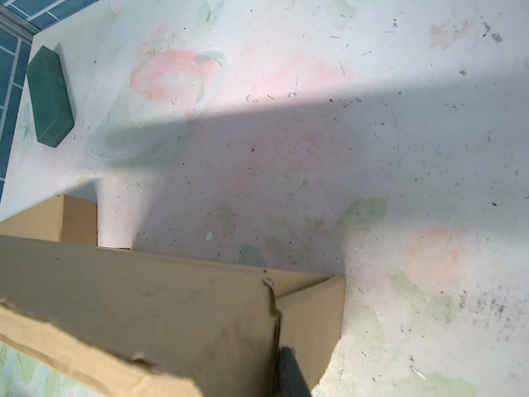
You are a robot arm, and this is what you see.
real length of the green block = 20.1 centimetres
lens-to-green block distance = 45.3 centimetres
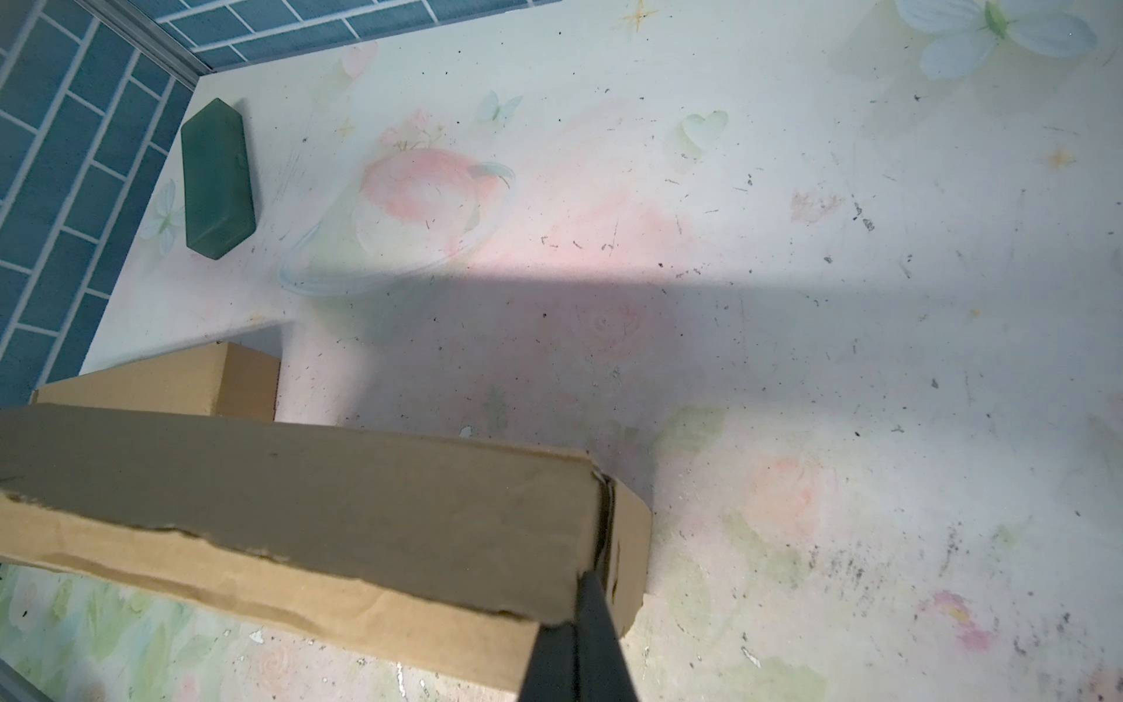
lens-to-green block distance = 47.4 centimetres
